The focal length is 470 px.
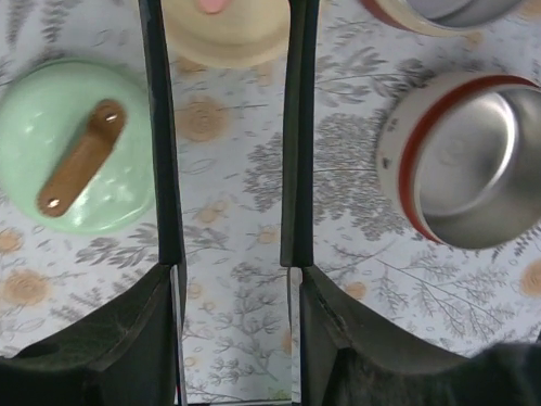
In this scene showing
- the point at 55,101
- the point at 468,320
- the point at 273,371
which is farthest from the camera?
the point at 468,320

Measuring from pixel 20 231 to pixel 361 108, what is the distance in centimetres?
24.6

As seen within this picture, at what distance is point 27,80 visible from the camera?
0.254 metres

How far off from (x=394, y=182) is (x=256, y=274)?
0.122 meters

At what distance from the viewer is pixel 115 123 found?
0.264 meters

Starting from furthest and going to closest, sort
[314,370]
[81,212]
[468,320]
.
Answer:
[468,320] → [81,212] → [314,370]

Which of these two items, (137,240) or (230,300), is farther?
(230,300)

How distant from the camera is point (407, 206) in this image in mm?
307

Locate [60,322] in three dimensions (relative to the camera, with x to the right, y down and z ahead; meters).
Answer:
(-0.156, 0.089, 0.336)

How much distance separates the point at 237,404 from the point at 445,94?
29.8cm

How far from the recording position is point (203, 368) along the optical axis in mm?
381

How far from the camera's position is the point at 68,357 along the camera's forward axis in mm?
64

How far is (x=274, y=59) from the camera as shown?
0.300m

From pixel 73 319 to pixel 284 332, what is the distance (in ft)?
0.544

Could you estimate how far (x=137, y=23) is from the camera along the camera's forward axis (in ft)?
0.895

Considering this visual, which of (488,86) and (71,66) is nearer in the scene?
(71,66)

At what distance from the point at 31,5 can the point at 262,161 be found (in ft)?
0.552

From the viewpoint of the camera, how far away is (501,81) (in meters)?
0.286

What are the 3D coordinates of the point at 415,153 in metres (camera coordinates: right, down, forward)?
(0.087, -0.030, 0.291)

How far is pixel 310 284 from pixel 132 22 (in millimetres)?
224

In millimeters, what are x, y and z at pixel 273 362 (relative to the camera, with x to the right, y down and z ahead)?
(2, 134, 395)

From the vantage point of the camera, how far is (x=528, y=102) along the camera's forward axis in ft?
1.028

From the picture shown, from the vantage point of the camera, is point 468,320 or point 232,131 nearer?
point 232,131
